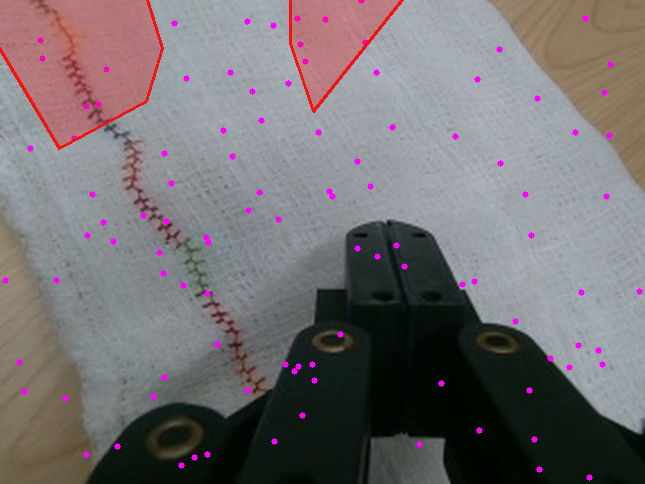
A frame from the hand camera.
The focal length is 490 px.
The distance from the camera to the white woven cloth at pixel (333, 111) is 142 mm.
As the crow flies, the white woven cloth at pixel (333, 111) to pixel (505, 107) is 56 mm.
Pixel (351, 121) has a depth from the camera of 142 mm.
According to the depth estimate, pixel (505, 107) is 152 mm from the camera.
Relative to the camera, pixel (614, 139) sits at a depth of 160 mm.
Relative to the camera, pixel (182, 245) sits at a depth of 122 mm.
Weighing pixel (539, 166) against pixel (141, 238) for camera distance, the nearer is pixel (141, 238).
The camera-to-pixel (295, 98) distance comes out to 142 mm.
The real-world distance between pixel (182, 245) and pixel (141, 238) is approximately 10 mm.
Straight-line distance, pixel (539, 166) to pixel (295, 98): 77 mm.
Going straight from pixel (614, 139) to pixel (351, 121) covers 91 mm.
